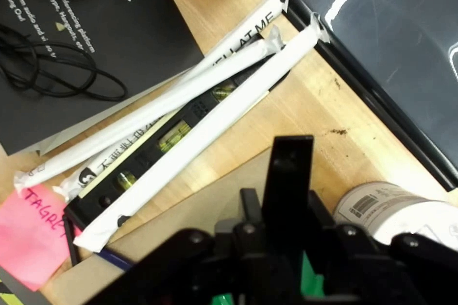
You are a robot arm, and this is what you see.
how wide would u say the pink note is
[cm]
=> 7.4 cm
